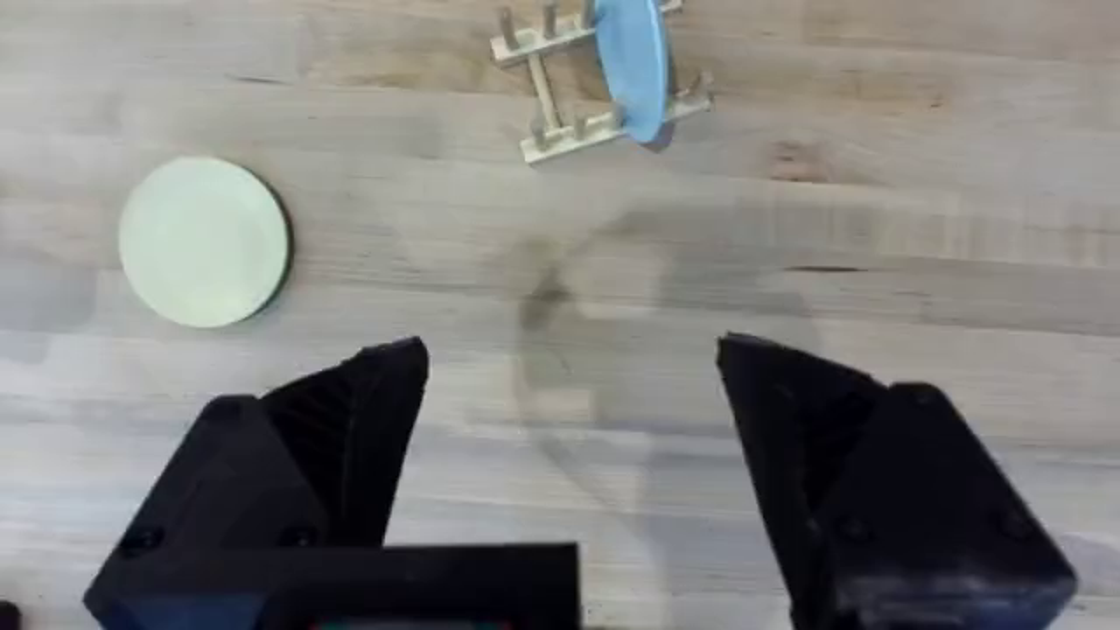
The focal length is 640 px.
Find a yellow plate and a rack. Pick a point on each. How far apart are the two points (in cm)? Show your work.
Yellow plate: at (203, 242), depth ≈ 44.0 cm
Rack: at (595, 132), depth ≈ 41.7 cm
Gap in the image plane ≈ 27.7 cm
Depth gap = 44.0 − 41.7 = 2.3 cm
Straight-line distance = √(gap in the image plane² + depth gap²) = √(27.7² + 2.3²) = 27.8 cm
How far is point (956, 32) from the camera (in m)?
0.43
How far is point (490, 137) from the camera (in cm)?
43.4
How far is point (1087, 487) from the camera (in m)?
0.44
